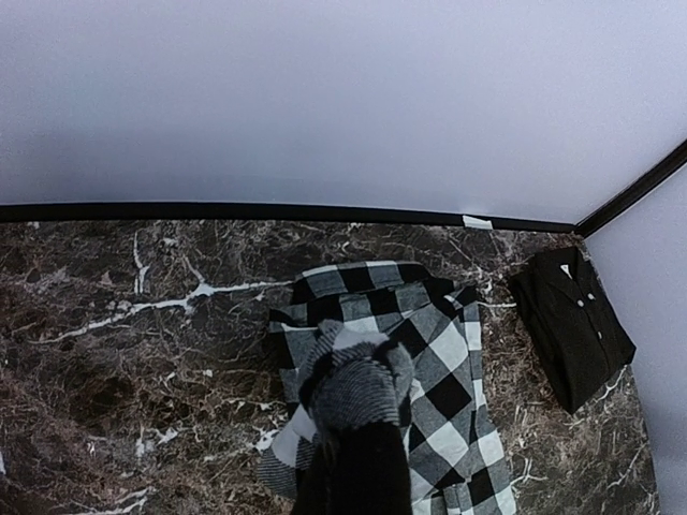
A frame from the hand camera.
From the lens, the surface at <601, 253> is about 0.701m away.
From the lens, the surface at <600, 141> is about 0.456m away.
From the lens, the surface at <434, 483> is about 0.315m away.
From the lens, the surface at <66, 195> is about 0.348m away.
From the lens, the surface at <633, 292> is about 0.618m away.
